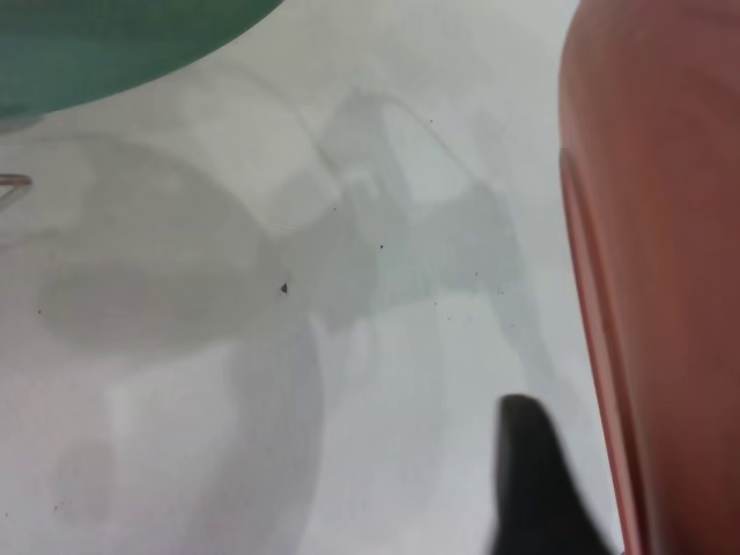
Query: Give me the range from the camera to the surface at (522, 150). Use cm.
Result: 55.3
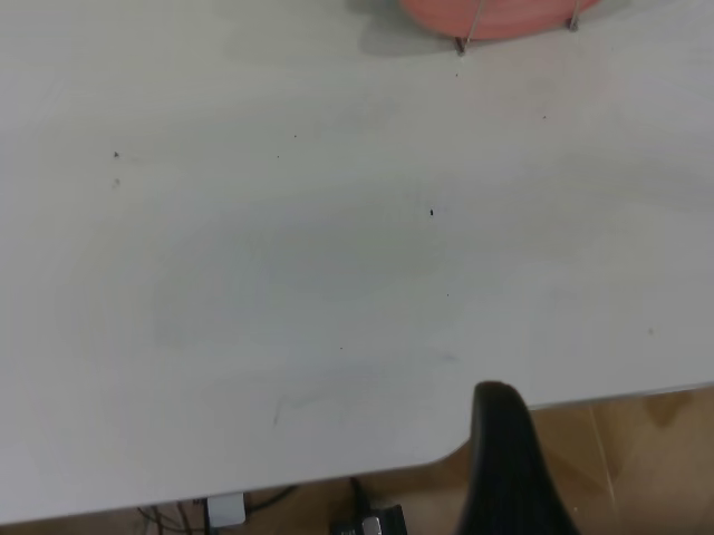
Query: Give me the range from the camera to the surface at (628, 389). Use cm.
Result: 41.0
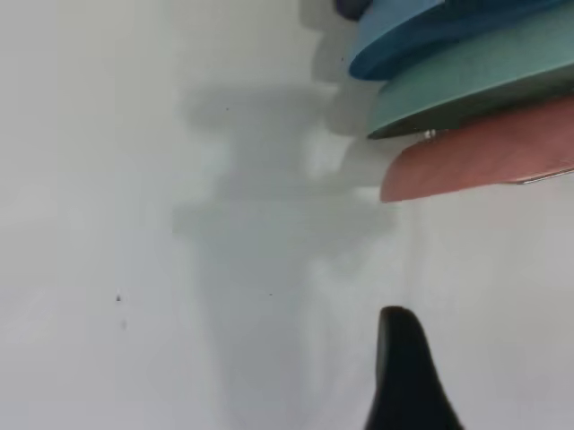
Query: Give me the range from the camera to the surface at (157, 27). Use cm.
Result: 38.5
